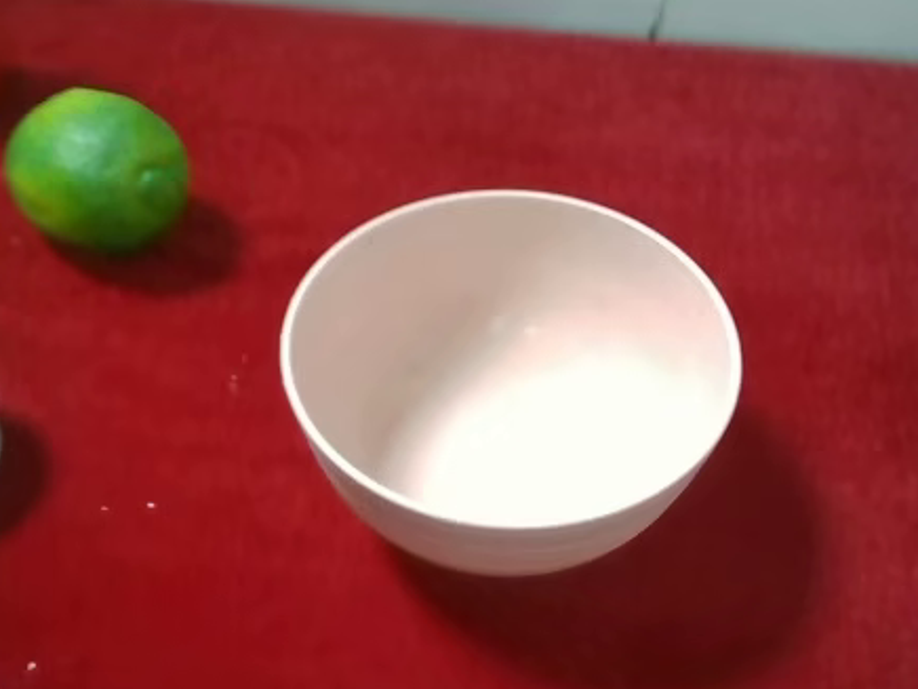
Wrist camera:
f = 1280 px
If you faced the camera, which of your ears, left or right, would be nearer to the lime?
a. left b. right

b. right

Suppose the lime exactly fills one box and the pale pink bowl at (512, 365) exactly fills another. Which box holds the pale pink bowl at (512, 365), the bigger box or the smaller box?
a. the bigger box b. the smaller box

a. the bigger box

Suppose the lime gets flicked horizontally so it crosses the whole picture before leaving. Does it go left or right?
a. left b. right

b. right

